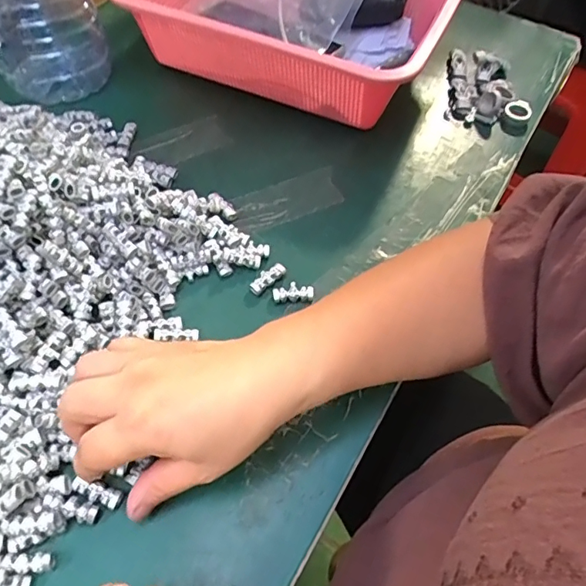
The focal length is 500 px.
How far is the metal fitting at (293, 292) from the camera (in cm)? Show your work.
Edge pixels: (272, 292), (314, 292)
True size ≈ 3.1 cm
Size in the image = 314 − 272 = 42 px
Depth = focal length × true size / size in the image = 500 × 3.1 / 42 = 36.9 cm
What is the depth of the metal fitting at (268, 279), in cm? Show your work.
Edge pixels: (250, 291), (283, 265)
True size ≈ 3.1 cm
Size in the image = √((283 − 250)² + (291 − 265)²) = 42 px
Depth = focal length × true size / size in the image = 500 × 3.1 / 42 = 36.9 cm
